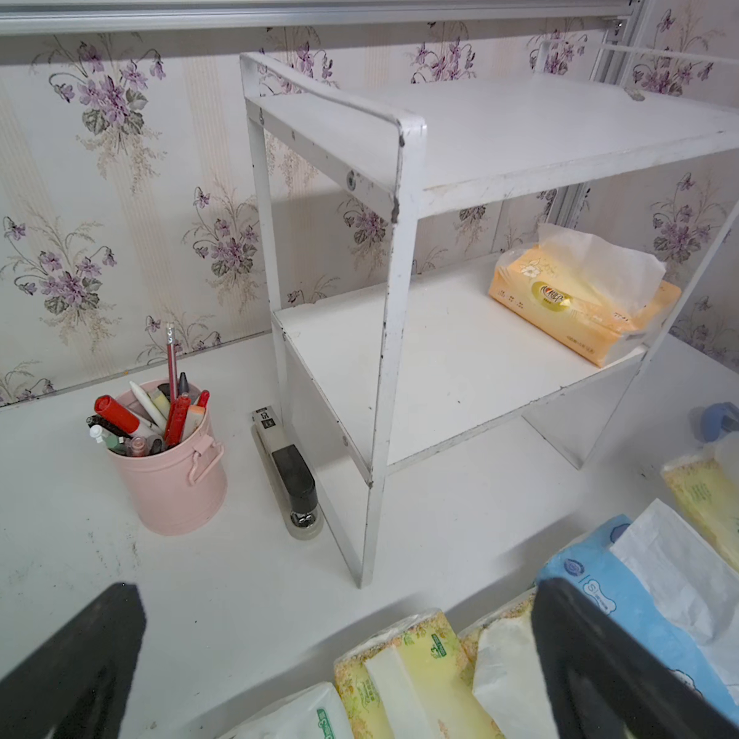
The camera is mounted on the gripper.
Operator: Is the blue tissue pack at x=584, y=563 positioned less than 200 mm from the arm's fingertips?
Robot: No.
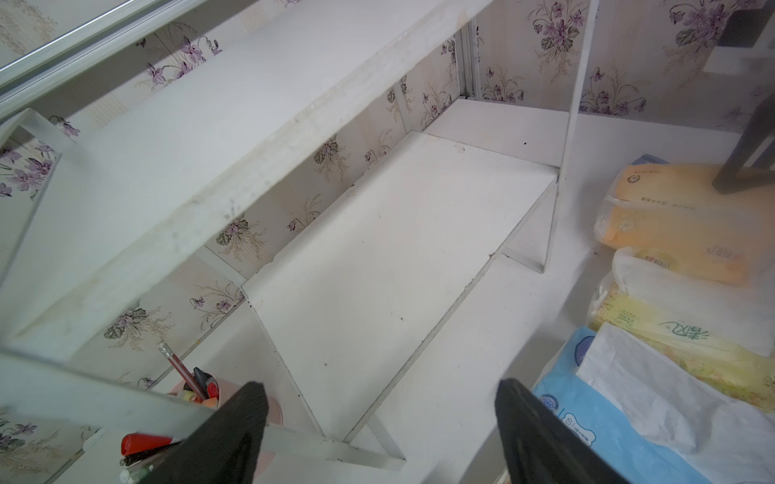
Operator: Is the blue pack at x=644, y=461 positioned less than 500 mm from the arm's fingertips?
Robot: Yes.
